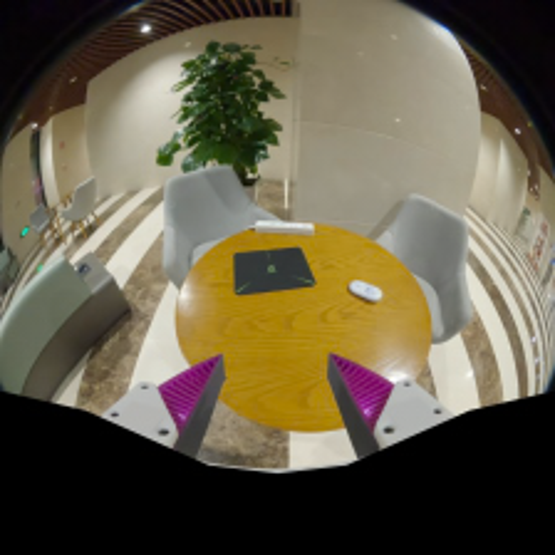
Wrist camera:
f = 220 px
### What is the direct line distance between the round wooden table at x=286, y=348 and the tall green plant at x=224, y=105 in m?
Around 1.71 m.

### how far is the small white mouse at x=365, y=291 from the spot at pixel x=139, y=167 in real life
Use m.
Around 4.70 m.

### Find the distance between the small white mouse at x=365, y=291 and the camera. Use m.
Depth: 0.62 m.

